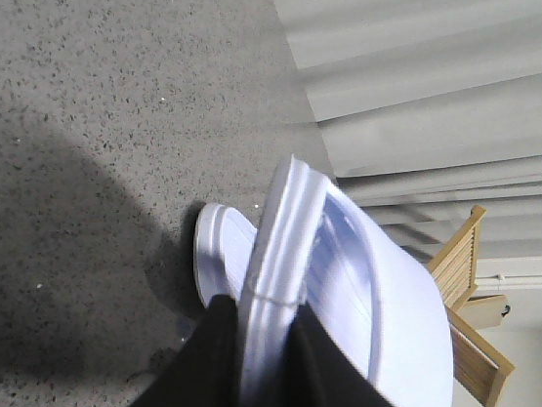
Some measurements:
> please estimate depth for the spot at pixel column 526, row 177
About 93.2 cm
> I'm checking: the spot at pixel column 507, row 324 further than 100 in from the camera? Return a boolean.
False
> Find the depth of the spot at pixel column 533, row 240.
About 115.9 cm
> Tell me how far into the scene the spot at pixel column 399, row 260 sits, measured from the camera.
About 15.7 cm
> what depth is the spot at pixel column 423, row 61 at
About 72.2 cm
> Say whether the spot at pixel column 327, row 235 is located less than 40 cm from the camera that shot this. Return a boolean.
True
